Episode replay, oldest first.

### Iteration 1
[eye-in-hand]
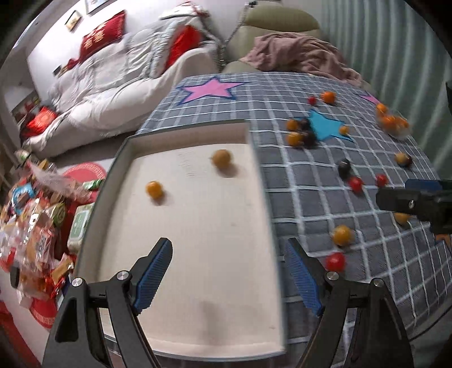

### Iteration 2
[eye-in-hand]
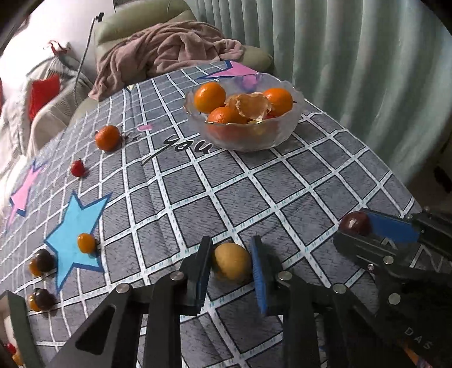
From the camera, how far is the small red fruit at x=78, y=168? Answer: 188 millimeters.
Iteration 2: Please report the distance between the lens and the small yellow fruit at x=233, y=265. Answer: 97 millimeters.
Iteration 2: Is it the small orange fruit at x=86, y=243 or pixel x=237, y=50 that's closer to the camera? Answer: The small orange fruit at x=86, y=243.
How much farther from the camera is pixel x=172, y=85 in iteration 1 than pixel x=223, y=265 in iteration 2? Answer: 715 millimeters.
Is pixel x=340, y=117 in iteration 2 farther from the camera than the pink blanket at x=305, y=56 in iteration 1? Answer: No.
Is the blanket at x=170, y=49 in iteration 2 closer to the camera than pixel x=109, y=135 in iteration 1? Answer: Yes.
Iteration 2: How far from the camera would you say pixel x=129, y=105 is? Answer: 307 millimeters.
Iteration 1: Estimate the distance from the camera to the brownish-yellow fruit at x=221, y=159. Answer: 217 millimeters.
